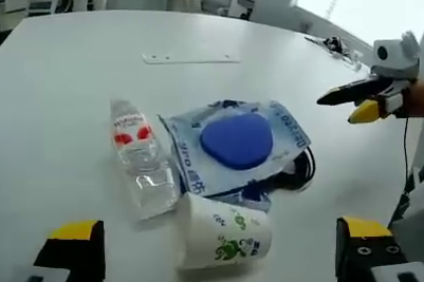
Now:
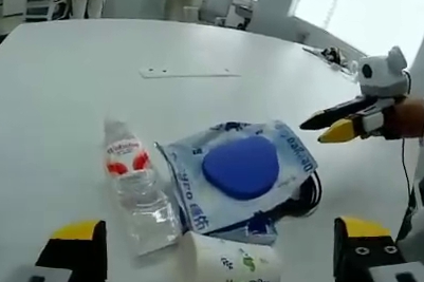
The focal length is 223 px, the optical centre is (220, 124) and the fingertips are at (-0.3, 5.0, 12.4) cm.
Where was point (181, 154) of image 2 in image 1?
[181, 127]
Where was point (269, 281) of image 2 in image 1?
[259, 241]
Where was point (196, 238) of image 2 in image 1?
[192, 198]
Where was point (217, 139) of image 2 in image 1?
[214, 115]
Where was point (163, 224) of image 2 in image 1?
[163, 188]
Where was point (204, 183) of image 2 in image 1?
[202, 153]
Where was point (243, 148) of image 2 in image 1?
[239, 123]
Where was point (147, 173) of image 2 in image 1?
[150, 144]
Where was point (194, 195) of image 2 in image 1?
[192, 163]
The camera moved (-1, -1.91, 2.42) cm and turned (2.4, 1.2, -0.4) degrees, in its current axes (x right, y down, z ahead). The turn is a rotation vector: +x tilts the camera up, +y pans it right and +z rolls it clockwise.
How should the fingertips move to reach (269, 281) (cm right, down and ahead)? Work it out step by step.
In image 1: (259, 241)
Lens distortion: too large to triangulate
Depth: about 15.3 cm
Right of the camera: about 4.2 cm
Down from the camera: about 13.4 cm
Offset = (right, down, depth) - fingertips = (4.2, 13.4, 15.3) - (-0.3, 5.0, 12.4) = (4.5, 8.4, 2.9) cm
Between the fingers? no
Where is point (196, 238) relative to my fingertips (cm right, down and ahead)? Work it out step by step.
In image 1: (192, 198)
Lens distortion: too large to triangulate
Depth: about 16.1 cm
Right of the camera: about -1.9 cm
Down from the camera: about 9.0 cm
Offset = (right, down, depth) - fingertips = (-1.9, 9.0, 16.1) - (-0.3, 5.0, 12.4) = (-1.6, 4.0, 3.7) cm
Between the fingers? no
